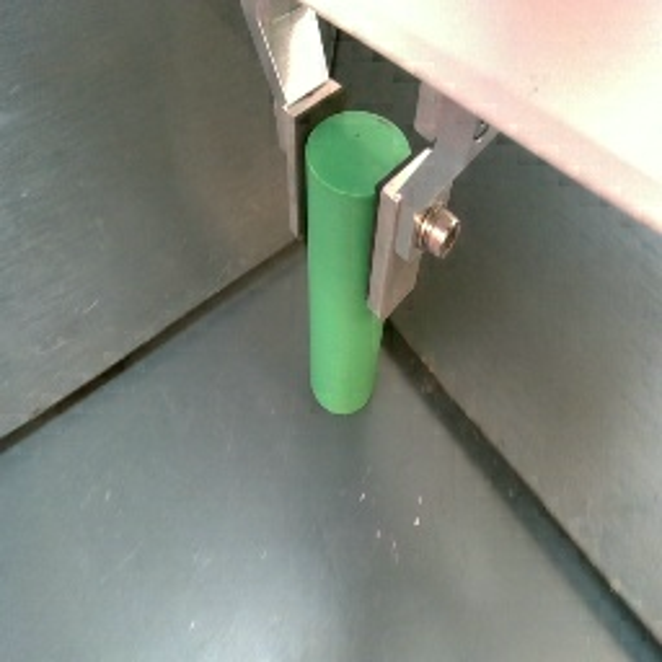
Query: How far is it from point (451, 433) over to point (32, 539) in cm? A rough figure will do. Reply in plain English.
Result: Close to 19 cm.
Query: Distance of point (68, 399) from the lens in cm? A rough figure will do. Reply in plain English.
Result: Close to 20 cm.
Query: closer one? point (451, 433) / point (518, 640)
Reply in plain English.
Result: The closer one is point (518, 640).
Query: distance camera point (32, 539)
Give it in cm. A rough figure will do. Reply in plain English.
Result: It's roughly 17 cm from the lens.
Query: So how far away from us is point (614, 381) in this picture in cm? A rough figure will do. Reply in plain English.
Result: I'd say 15 cm.
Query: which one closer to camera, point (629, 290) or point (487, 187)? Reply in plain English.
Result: Point (629, 290) is closer.
